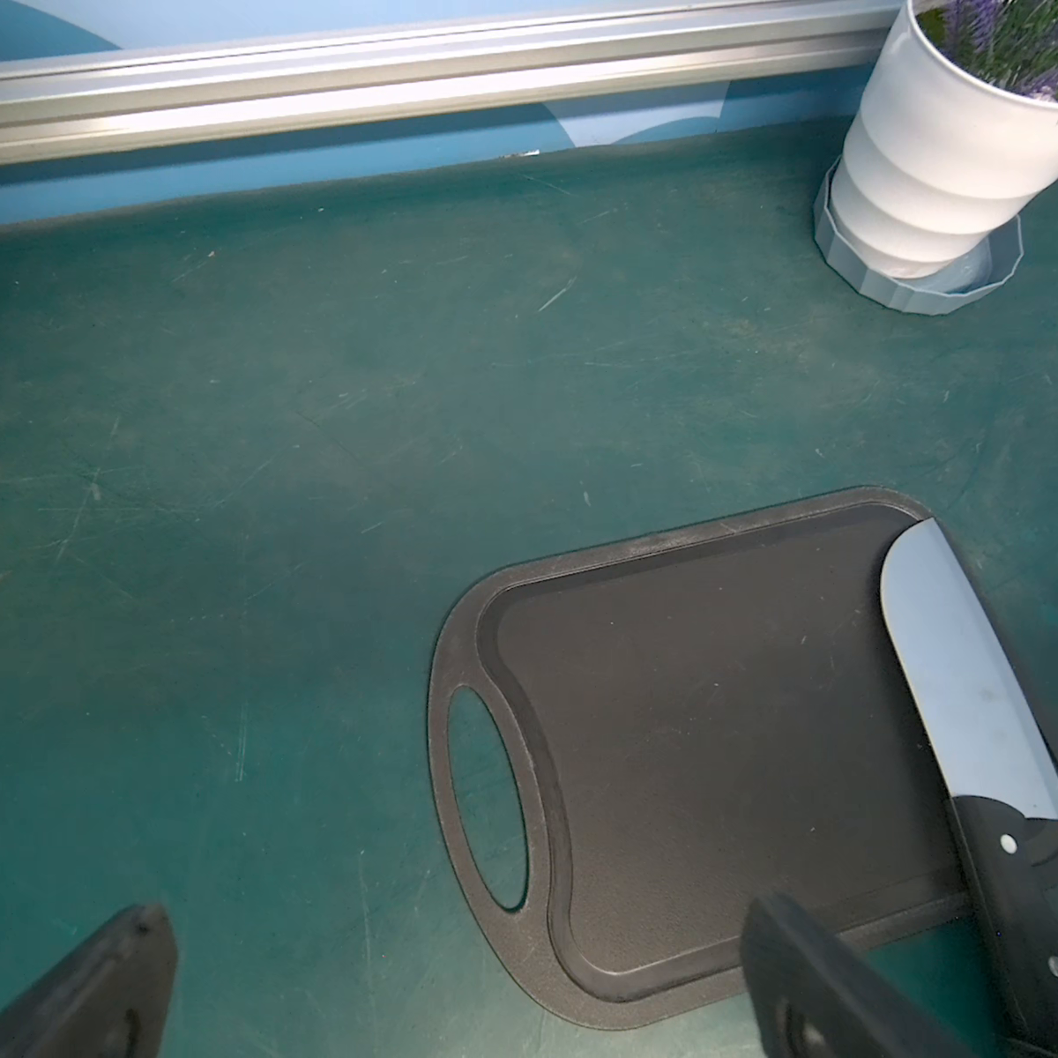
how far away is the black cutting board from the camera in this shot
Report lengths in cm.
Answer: 29.2 centimeters.
